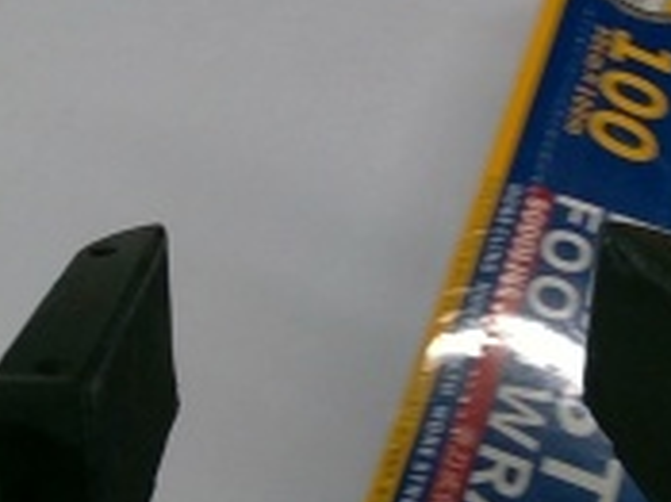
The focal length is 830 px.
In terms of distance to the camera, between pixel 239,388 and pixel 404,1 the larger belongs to pixel 404,1.
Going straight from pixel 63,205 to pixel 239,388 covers 8.2 cm.
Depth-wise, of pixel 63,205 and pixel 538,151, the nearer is pixel 538,151.
